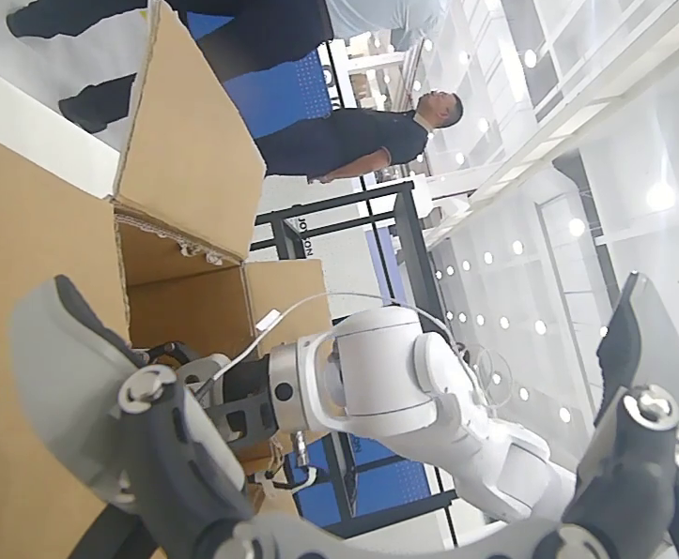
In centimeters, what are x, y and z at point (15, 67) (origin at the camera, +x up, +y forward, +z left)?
(65.8, 146.8, 100.7)

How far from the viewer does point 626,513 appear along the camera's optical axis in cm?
6.4

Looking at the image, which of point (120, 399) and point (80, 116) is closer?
point (120, 399)

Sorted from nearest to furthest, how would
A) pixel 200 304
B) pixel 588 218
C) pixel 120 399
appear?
pixel 120 399, pixel 200 304, pixel 588 218

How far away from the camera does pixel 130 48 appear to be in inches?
91.54

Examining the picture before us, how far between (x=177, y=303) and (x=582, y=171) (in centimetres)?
582.5

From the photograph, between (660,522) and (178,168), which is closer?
(660,522)

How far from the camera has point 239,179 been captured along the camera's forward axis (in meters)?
0.408

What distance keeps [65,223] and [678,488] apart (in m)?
0.245

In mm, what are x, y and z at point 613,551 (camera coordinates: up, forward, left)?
(-40, 60, -39)

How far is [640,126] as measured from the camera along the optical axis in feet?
13.680

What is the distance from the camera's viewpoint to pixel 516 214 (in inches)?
245.77

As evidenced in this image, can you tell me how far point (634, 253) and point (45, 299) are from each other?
18.208 feet

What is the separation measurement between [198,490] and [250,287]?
0.362 m

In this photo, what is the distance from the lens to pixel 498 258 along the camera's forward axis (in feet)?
21.900

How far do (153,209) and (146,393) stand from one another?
0.758ft

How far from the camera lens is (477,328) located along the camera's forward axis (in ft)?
23.129

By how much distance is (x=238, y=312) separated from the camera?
0.437m

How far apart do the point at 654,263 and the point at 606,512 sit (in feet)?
17.481

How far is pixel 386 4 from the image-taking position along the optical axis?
5.035 feet

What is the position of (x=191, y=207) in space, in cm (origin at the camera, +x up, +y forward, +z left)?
(5.2, 34.0, 10.6)

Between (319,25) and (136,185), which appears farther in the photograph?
(319,25)

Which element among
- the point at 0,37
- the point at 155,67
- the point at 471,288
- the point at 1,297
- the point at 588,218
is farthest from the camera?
the point at 471,288
